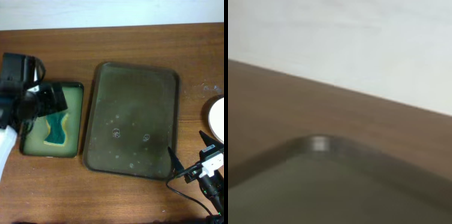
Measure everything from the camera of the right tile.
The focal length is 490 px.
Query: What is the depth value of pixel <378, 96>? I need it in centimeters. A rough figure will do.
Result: Depth: 70 centimeters.
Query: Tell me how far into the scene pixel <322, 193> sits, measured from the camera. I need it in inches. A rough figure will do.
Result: Looks like 18 inches.
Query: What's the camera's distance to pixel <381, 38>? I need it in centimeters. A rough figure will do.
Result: Maybe 67 centimeters.
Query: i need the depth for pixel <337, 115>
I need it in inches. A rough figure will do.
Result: Roughly 25 inches.
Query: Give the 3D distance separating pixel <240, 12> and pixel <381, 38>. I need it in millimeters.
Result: Close to 242 millimeters.
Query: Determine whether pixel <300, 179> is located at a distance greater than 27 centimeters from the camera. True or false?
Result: true
